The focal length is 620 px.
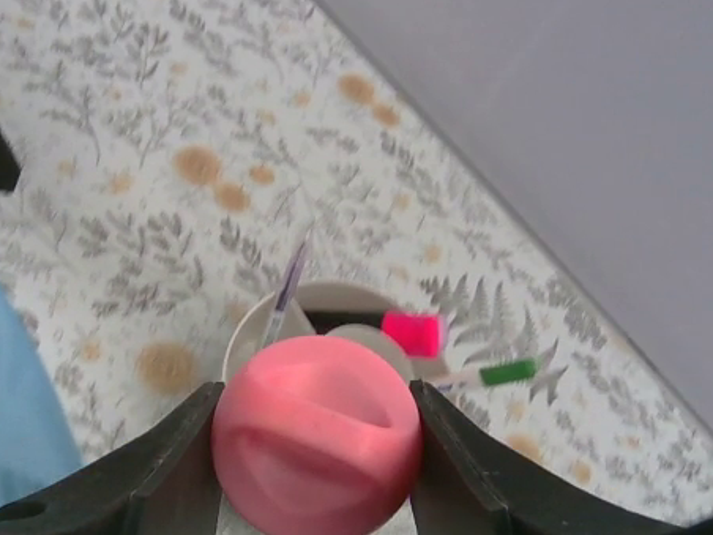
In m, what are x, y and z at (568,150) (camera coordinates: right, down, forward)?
(0.198, -0.109, 0.601)

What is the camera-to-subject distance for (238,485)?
12.1 centimetres

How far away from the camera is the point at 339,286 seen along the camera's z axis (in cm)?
39.9

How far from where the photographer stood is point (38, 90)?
49.8 cm

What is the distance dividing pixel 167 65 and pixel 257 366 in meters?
0.50

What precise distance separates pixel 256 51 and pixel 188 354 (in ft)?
1.07

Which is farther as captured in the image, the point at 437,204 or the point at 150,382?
the point at 437,204

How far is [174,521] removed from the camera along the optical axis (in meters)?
0.09

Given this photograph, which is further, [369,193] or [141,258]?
[369,193]

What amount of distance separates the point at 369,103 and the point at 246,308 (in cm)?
27.5

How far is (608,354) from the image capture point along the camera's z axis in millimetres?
588

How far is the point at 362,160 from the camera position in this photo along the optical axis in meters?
0.59

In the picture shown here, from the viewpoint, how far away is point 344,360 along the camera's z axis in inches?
5.07

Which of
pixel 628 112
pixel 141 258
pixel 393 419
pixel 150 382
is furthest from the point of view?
pixel 628 112

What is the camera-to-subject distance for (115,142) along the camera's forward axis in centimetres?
50.0

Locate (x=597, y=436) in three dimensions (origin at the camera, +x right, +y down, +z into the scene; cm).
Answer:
(20.8, 14.6, 53.5)

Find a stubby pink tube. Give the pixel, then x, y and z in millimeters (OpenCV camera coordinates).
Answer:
(319, 441), at (-7, 34, 118)

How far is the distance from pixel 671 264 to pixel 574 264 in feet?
0.30
